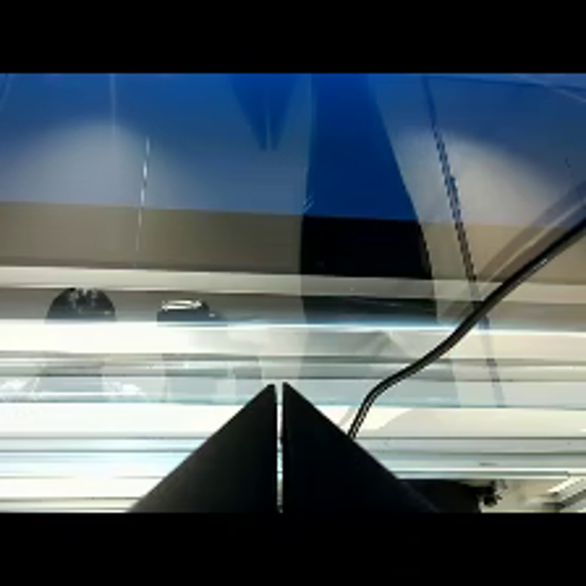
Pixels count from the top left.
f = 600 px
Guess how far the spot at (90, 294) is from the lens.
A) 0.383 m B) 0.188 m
A
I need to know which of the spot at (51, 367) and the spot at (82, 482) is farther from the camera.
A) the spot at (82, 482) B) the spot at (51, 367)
A
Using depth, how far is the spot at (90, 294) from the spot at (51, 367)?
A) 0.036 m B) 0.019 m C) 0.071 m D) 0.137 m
C
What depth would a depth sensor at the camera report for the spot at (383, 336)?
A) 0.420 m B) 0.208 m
A
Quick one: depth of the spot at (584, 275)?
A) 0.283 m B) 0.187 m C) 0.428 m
C
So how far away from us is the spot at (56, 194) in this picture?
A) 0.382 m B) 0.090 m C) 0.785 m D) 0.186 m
A
